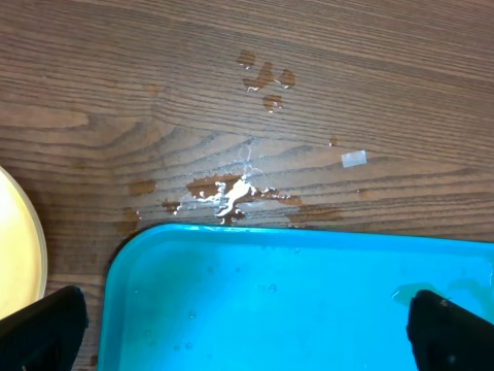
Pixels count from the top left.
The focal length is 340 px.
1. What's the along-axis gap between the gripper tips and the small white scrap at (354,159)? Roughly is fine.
Estimated 9 inches.
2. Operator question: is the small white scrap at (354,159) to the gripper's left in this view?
no
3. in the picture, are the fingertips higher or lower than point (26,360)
The fingertips are higher in the picture.
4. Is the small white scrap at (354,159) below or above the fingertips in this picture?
The small white scrap at (354,159) appears above the fingertips in the picture.
